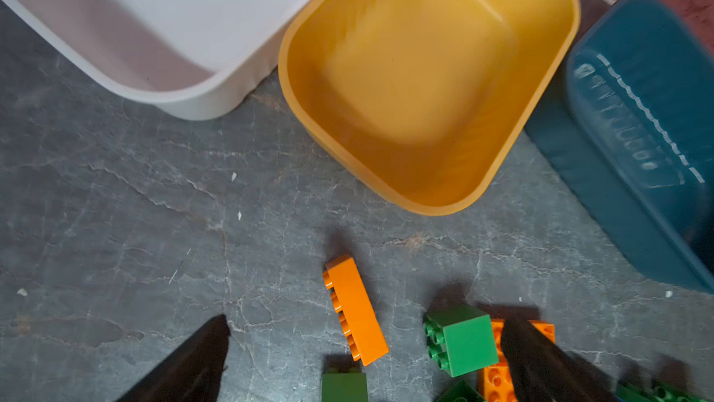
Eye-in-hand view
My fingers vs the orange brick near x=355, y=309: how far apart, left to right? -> left 0.5 centimeters
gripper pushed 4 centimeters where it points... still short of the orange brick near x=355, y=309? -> yes
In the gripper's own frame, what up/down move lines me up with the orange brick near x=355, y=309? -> down 7.9 centimeters
